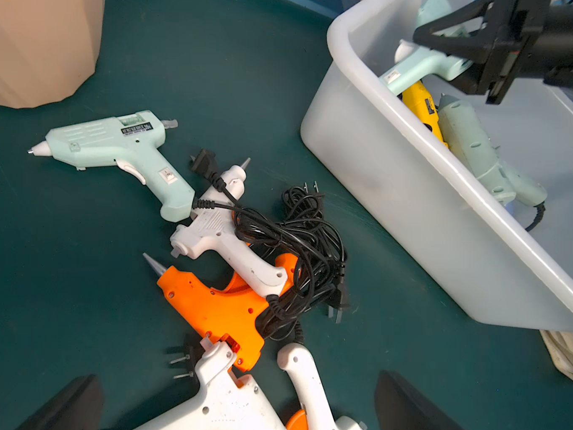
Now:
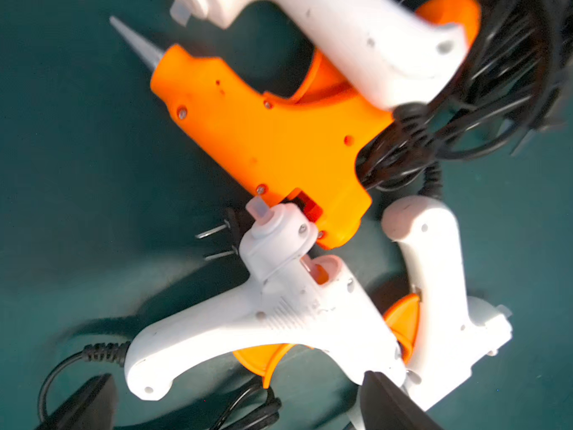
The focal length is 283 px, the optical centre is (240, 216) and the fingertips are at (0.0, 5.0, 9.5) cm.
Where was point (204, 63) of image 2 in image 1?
[184, 274]
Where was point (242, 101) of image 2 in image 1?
[200, 290]
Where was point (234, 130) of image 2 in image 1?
[195, 303]
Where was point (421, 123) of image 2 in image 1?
[275, 303]
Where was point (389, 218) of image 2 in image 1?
[279, 356]
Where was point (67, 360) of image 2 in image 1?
out of view
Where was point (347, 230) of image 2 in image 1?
[253, 357]
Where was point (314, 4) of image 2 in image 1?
[231, 256]
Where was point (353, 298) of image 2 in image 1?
[258, 398]
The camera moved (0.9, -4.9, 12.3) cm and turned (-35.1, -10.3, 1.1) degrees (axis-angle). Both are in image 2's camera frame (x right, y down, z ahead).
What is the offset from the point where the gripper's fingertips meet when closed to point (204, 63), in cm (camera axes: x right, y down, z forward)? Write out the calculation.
In image 1: (184, 274)
Lens distortion: small, but non-square pixels can throw off triangulation
Estimated depth ≈ 10.5 cm
Right of the camera ≈ -1.3 cm
Down from the camera ≈ -5.3 cm
From the fingertips = (right, down, depth) - fingertips = (-1.3, -5.3, 10.5) - (0.0, 5.0, 9.5) = (-1.3, -10.3, 1.0) cm
Is that point where the fingertips would close? no
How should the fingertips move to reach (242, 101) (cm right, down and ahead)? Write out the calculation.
In image 1: (200, 290)
Lens distortion: small, but non-square pixels can throw off triangulation
Estimated depth ≈ 10.6 cm
Right of the camera ≈ 0.1 cm
Down from the camera ≈ -4.0 cm
From the fingertips = (right, down, depth) - fingertips = (0.1, -4.0, 10.6) - (0.0, 5.0, 9.5) = (0.1, -9.0, 1.1) cm
Is that point where the fingertips would close? no
